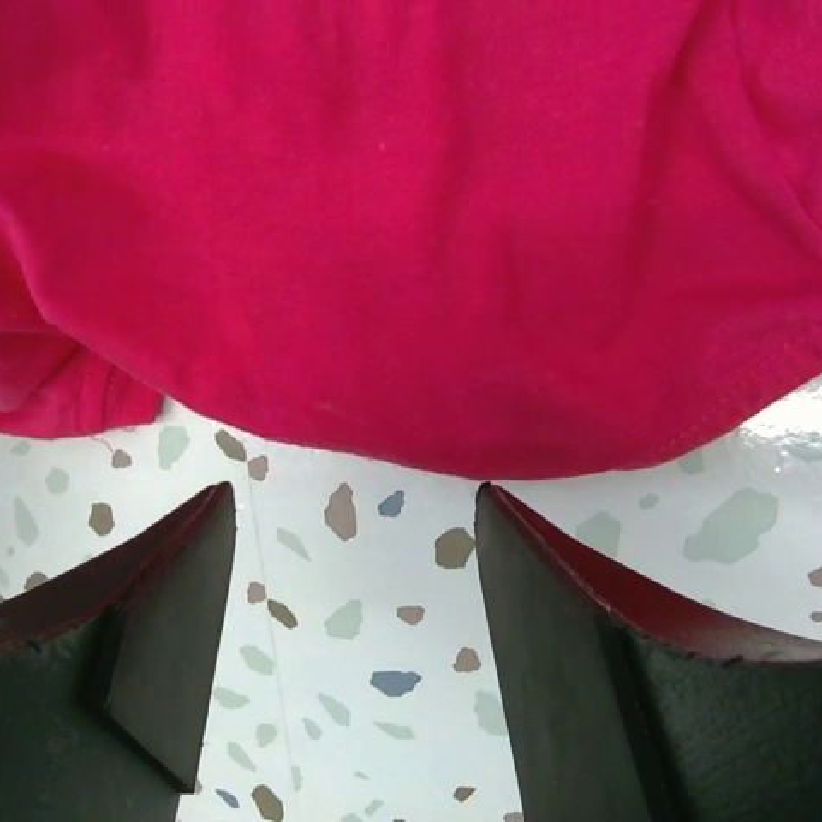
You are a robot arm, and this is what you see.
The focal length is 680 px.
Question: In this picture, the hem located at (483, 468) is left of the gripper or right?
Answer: right

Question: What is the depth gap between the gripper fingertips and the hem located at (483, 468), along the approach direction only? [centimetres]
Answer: 3.2 cm

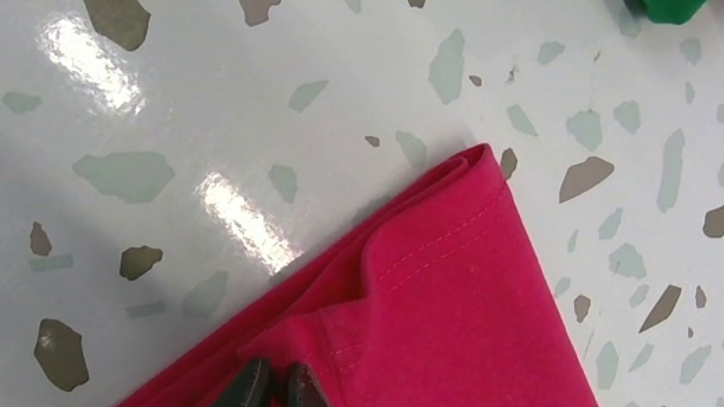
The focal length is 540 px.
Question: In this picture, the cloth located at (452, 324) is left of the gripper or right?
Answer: right

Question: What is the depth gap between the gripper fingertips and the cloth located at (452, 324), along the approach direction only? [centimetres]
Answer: 3.1 cm

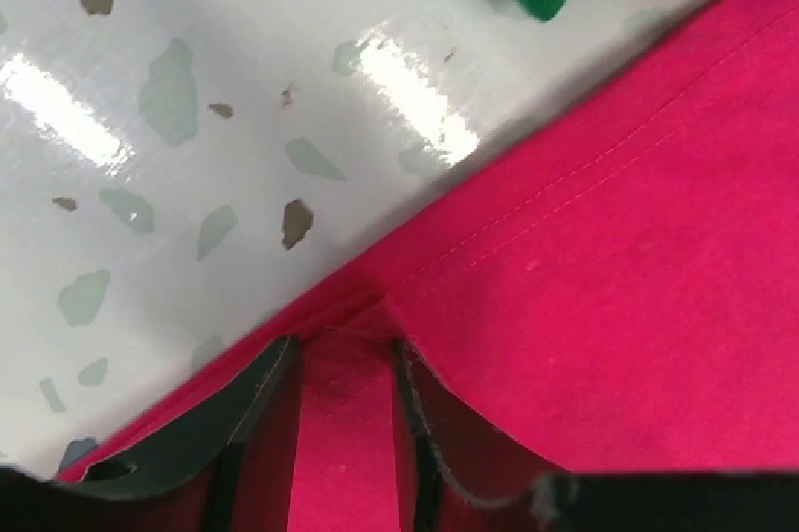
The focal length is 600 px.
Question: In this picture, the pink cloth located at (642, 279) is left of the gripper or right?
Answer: right

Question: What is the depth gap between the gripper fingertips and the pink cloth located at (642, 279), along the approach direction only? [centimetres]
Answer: 2.0 cm

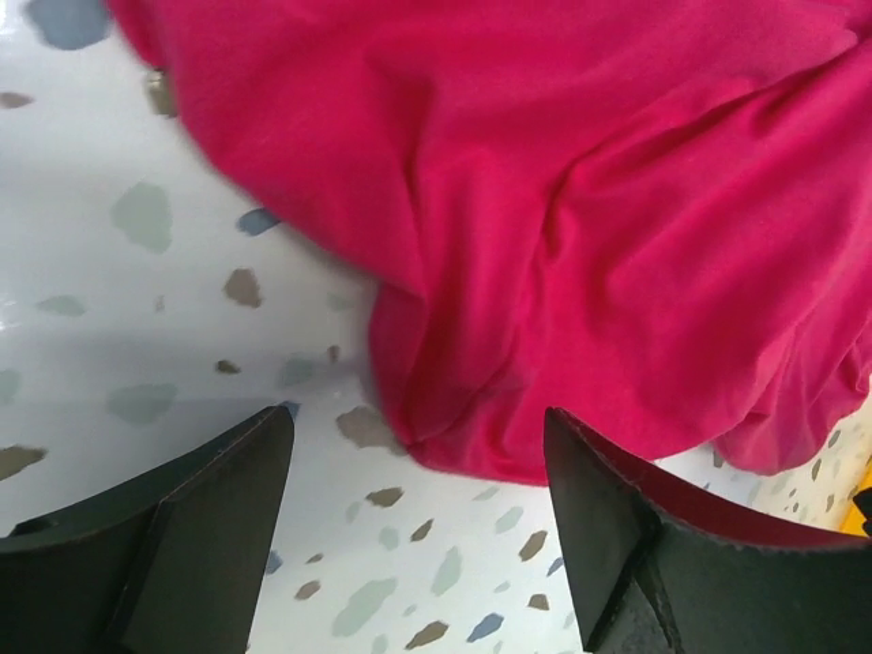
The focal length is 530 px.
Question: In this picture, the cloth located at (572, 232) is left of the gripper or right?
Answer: right

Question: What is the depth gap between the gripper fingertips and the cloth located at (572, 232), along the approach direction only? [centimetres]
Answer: 4.6 cm

